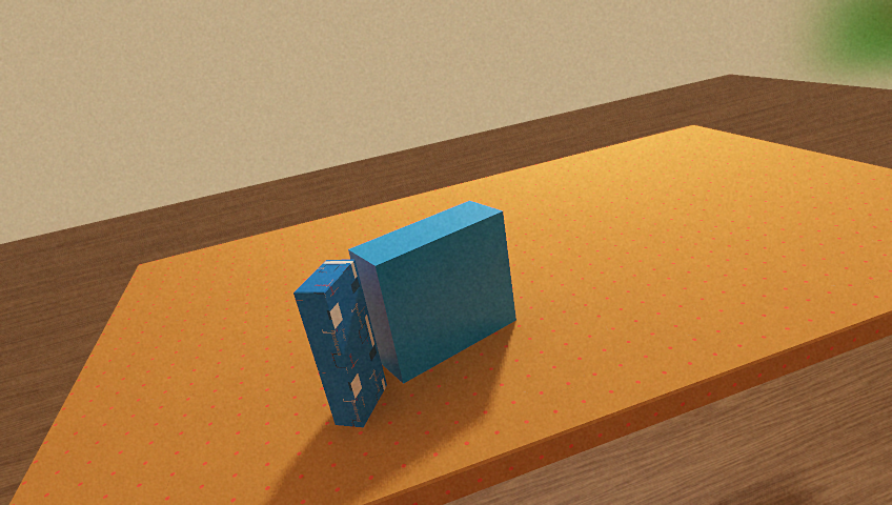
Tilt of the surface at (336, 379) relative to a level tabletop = 90°
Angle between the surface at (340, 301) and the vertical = 0°
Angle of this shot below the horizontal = 25°
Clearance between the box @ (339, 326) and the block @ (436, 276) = 1.3 cm
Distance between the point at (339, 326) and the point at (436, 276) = 11.4 cm
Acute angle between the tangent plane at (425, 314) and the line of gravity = 0°
